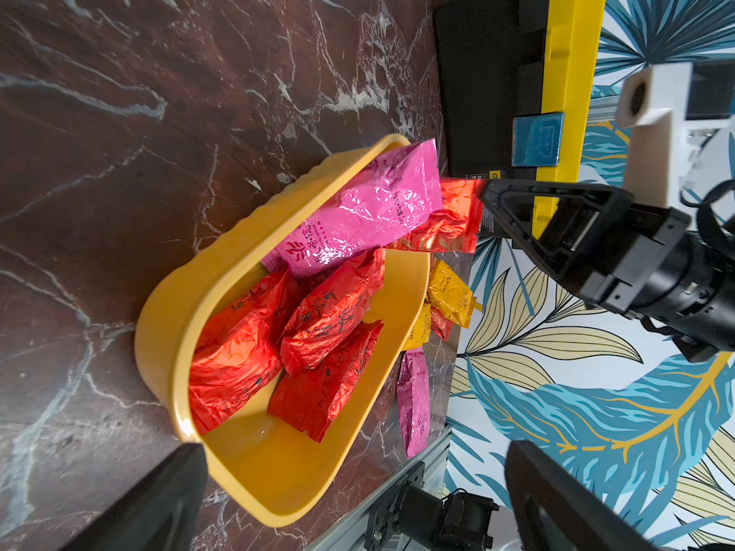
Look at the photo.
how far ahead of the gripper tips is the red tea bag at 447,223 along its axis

17.5 centimeters

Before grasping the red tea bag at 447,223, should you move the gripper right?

yes

